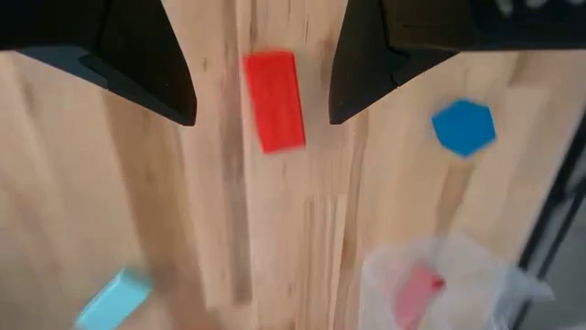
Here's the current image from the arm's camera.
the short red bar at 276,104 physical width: 3 cm
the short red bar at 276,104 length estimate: 6 cm
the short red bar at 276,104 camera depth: 18 cm
